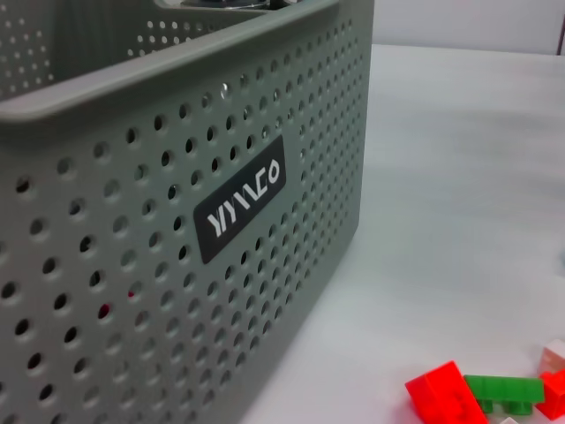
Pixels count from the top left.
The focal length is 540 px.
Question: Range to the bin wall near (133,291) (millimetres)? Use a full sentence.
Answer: The bin wall near (133,291) is at a depth of 146 millimetres.

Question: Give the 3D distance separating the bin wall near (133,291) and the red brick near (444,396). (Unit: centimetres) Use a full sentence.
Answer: Measured point to point, the bin wall near (133,291) and the red brick near (444,396) are 13.4 centimetres apart.

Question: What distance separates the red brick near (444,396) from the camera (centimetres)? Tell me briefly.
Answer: The red brick near (444,396) sits 21.4 centimetres from the camera.

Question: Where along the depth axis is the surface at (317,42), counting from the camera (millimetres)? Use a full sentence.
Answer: Seen from the camera, the surface at (317,42) lies at a depth of 216 millimetres.

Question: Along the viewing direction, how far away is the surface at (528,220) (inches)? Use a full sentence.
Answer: The distance between the lens and the surface at (528,220) is 14.2 inches.

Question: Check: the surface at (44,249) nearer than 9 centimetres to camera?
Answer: no

